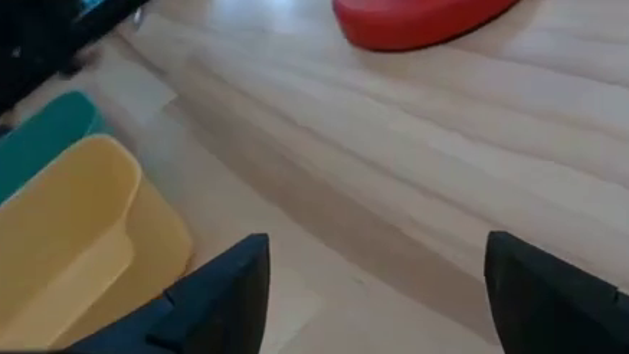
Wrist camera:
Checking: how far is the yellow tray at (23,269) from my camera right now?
Close to 28.3 centimeters.
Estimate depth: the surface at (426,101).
It's about 26.3 centimeters away.
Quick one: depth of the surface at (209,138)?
Close to 34.3 centimeters.
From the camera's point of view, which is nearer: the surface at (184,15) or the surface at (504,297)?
Closer: the surface at (504,297)
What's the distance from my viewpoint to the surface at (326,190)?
That's 25.4 centimeters.
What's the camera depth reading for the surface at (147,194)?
That's 22.7 centimeters.
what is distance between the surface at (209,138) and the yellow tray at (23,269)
That's roughly 14.1 centimeters.
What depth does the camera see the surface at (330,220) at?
Maybe 23.9 centimeters.
